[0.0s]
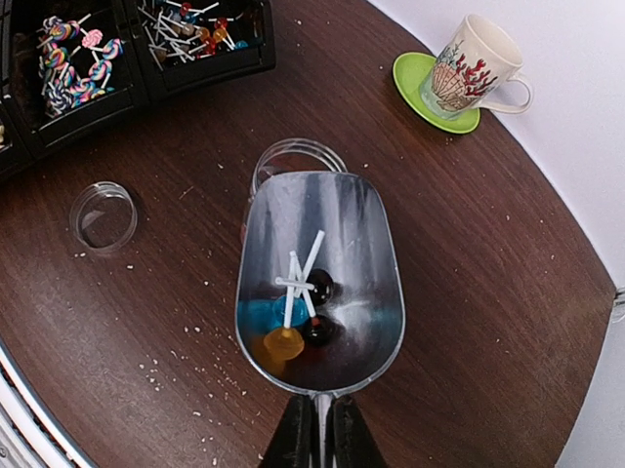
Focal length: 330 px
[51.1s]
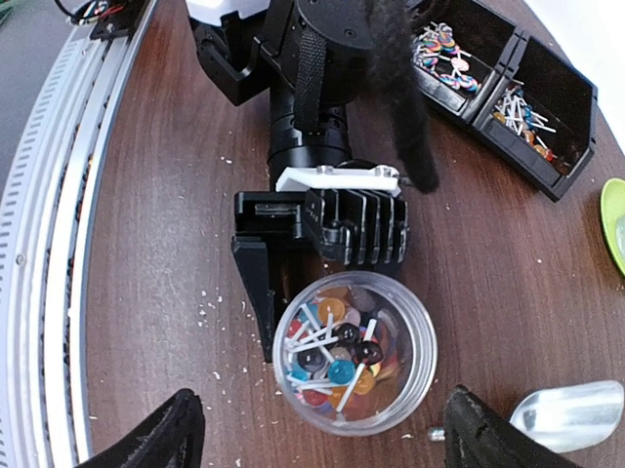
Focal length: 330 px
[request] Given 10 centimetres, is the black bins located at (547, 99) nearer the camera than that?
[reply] No
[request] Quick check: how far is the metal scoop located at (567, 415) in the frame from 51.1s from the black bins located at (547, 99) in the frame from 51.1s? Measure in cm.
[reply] 37.1 centimetres
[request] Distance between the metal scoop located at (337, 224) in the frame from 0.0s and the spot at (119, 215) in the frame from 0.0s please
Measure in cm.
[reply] 23.3 centimetres
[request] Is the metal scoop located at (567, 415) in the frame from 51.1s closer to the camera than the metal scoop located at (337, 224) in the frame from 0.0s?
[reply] No
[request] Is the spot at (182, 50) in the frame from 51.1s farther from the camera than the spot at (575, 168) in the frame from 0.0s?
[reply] No
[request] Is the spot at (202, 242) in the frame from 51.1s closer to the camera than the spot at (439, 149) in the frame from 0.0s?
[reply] Yes
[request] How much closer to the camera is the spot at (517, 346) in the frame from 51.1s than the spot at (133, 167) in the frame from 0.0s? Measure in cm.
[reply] 4.8 centimetres
